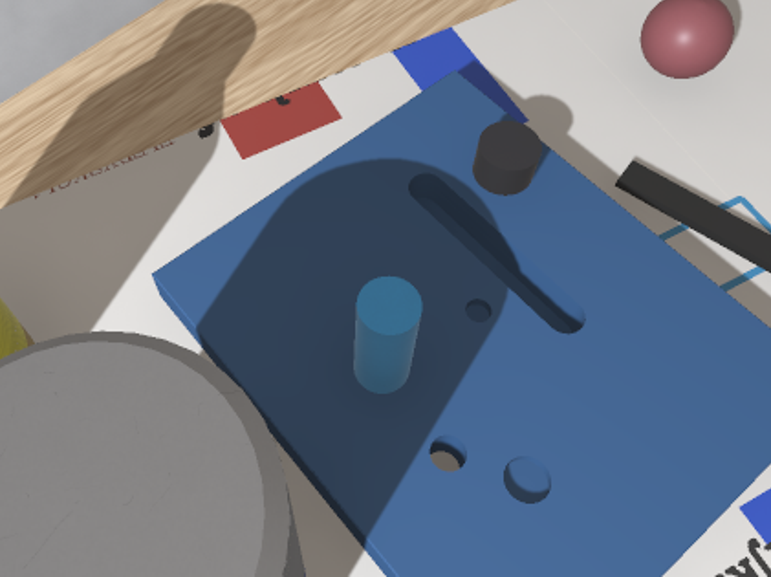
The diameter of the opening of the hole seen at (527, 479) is 1.4 cm.
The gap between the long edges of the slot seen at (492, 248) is 1.3 cm.
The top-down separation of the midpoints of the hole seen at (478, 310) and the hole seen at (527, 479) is 5.4 cm.
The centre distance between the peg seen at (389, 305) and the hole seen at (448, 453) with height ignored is 3.2 cm.
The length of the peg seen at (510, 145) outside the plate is 1.5 cm.
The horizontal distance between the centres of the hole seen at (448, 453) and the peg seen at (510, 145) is 10.4 cm.
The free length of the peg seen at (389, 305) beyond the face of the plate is 4.3 cm.
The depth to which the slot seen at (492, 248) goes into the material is 1.6 cm.
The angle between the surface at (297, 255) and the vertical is 90 deg.
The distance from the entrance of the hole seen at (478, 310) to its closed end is 0.4 cm.
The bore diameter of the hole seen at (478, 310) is 0.8 cm.
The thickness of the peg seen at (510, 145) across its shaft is 2.1 cm.
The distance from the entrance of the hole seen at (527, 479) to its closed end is 0.4 cm.
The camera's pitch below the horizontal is 62 deg.
